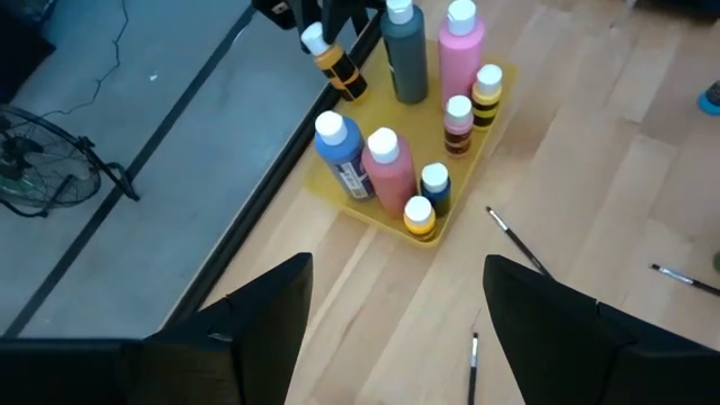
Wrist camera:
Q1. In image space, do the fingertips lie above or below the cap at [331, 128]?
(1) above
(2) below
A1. 2

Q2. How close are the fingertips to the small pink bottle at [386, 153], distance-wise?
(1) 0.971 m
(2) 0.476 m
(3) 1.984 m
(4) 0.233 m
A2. 4

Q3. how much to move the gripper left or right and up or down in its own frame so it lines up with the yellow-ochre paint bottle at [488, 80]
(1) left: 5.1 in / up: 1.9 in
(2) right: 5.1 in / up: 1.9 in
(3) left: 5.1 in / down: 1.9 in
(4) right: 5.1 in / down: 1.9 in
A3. 2

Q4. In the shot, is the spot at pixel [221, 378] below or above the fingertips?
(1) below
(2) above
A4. 1

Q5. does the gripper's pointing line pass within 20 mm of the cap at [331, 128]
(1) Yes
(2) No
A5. 2

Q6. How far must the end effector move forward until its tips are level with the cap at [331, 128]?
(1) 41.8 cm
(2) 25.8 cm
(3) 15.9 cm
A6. 2

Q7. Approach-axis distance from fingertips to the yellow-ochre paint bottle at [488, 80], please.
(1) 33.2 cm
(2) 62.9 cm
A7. 1

